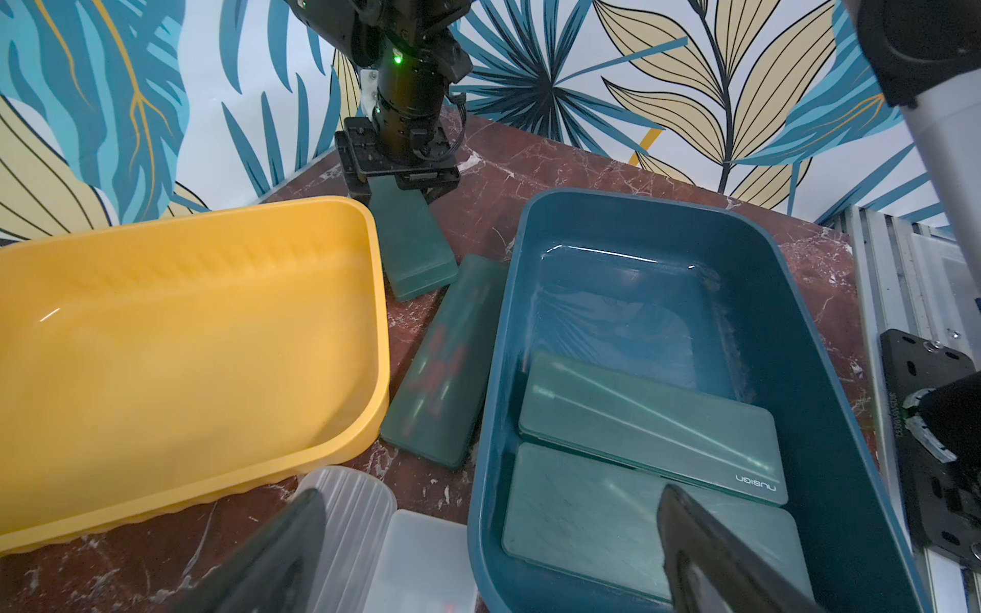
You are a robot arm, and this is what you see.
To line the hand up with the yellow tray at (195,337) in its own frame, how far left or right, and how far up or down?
left 28.6 cm; down 8.9 cm
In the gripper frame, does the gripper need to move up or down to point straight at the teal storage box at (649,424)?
down
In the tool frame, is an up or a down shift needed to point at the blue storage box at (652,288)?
down
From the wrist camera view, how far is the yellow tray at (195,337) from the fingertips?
37.3 cm
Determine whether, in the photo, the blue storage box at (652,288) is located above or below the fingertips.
above
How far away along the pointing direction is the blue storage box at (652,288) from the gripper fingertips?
29.0 cm
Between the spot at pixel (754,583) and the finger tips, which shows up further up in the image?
the finger tips
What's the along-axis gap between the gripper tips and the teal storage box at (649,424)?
14.0 cm
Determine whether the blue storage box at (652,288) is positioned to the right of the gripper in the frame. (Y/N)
Y
